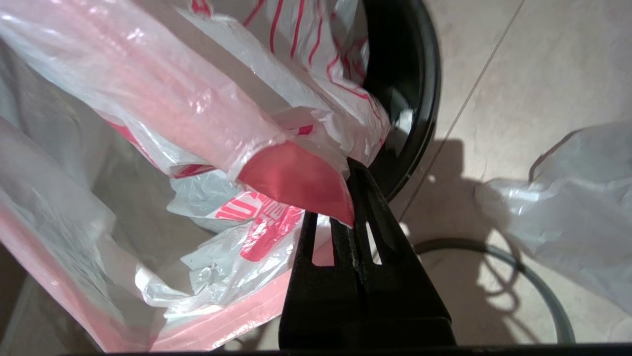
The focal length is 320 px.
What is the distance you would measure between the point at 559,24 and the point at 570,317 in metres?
0.352

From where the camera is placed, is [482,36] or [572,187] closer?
[572,187]

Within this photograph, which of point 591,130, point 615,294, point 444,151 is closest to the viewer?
point 615,294

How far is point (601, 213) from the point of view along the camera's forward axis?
28.6cm

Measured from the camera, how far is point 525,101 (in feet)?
1.301

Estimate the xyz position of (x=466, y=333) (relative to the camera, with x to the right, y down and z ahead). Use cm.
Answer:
(19.9, 20.0, 41.8)

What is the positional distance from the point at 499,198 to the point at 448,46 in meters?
0.214

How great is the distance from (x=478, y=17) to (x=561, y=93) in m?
0.142

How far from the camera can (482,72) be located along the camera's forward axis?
41.6 centimetres

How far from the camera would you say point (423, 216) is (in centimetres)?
44.3

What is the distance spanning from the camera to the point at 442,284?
1.415 ft

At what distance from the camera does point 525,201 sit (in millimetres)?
362

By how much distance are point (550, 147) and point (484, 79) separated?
0.383ft

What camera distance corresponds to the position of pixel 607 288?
0.269 m

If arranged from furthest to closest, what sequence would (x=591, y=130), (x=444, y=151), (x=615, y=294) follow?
1. (x=444, y=151)
2. (x=591, y=130)
3. (x=615, y=294)

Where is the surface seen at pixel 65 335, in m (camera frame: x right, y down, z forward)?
(-0.543, 0.337, 0.694)

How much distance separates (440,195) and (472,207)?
0.043 m

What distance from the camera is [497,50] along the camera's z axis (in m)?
0.410

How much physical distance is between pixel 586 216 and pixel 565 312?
0.154 meters

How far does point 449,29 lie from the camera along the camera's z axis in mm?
433

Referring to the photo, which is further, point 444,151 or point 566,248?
point 444,151

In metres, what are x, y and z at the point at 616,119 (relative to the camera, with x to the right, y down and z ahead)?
(0.345, -0.070, 0.361)

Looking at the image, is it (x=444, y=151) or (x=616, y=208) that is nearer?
(x=616, y=208)
